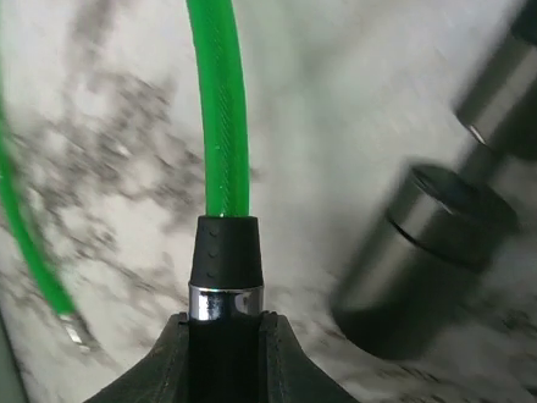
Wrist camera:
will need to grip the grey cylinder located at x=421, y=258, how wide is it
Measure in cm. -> A gripper closing on the grey cylinder located at x=421, y=258 needs an opening of about 2.4 cm.
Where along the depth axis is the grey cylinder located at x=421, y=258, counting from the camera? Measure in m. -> Along the camera's viewing axis, the grey cylinder located at x=421, y=258 is 0.098 m out.
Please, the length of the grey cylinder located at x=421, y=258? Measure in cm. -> The span of the grey cylinder located at x=421, y=258 along its longest direction is 4.3 cm.
